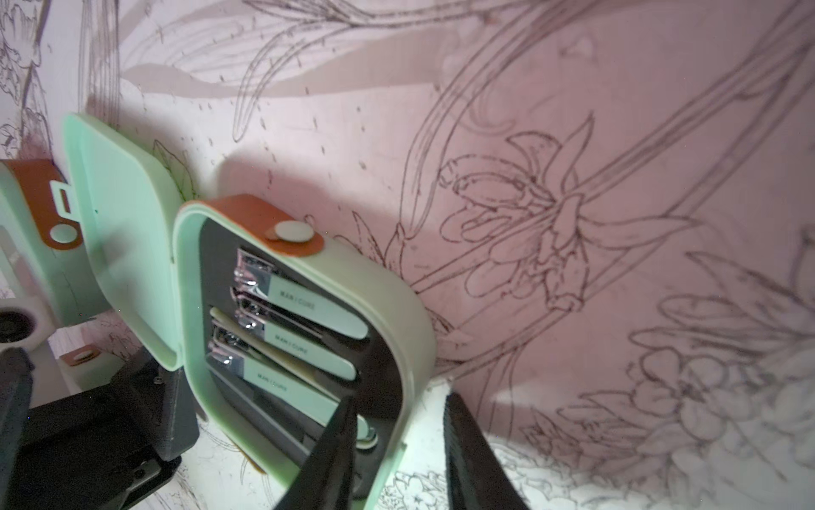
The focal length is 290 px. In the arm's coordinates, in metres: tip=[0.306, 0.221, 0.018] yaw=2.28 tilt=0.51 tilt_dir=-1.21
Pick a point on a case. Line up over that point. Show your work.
Case: pixel (179, 271)
Where the gripper would land: (403, 412)
Gap right in the picture ≈ -0.095 m
Gap up in the picture ≈ 0.034 m
Picture right, in the arm's axes = (cos(yaw), sin(yaw)) = (cos(2.28), sin(2.28)) = (-0.651, 0.759)
Picture up, in the arm's axes = (-sin(yaw), cos(yaw)) = (-0.759, -0.651)
Move = gap right × picture right + gap up × picture up = -0.095 × (-0.651, 0.759) + 0.034 × (-0.759, -0.651) = (0.036, -0.094) m
Target = tip + move = (0.306, 0.221) + (0.036, -0.094) = (0.342, 0.127) m
Distance to move = √(0.036² + (-0.094)²) = 0.101 m
Already lined up (within 0.02 m)? 0.101 ≥ 0.02, so no
